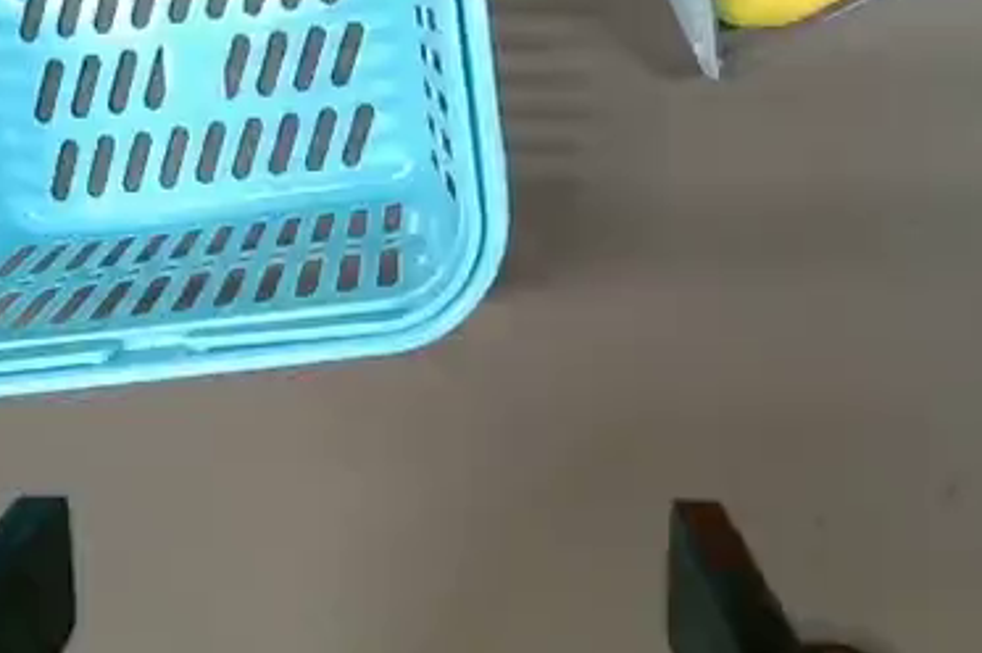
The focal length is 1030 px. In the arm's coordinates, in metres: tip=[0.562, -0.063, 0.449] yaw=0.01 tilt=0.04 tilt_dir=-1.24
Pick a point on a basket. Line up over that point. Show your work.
Basket: pixel (467, 67)
Where the gripper would land: (419, 144)
Error right in the image ≈ 0.023 m
Error up in the image ≈ 0.054 m
Image right, in the arm's axes = (cos(yaw), sin(yaw)) = (cos(0.01), sin(0.01)) = (1.000, 0.010)
Image up, in the arm's axes = (-sin(yaw), cos(yaw)) = (-0.010, 1.000)
Move = error right * image right + error up * image up = 0.023 * (1.000, 0.010) + 0.054 * (-0.010, 1.000) = (0.022, 0.054) m
New position = tip + move = (0.562, -0.063) + (0.022, 0.054) = (0.584, -0.009) m
Distance to move = sqrt(0.022^2 + 0.054^2) = 0.058 m
Lined up to begin with (within 0.02 m)? 0.058 >= 0.02, so no
